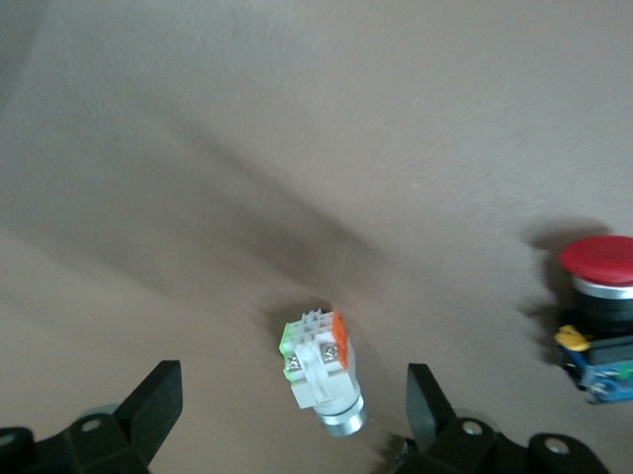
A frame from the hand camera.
Input: To reach the red button at pixel (602, 301) from the image centre, should the gripper move towards or away from the image's left edge?
Output: Away from
Input: After a horizontal flip of the picture, which one should I tell a viewer is the rightmost, the red button at pixel (602, 301) or the white button at pixel (321, 370)?
Output: The white button
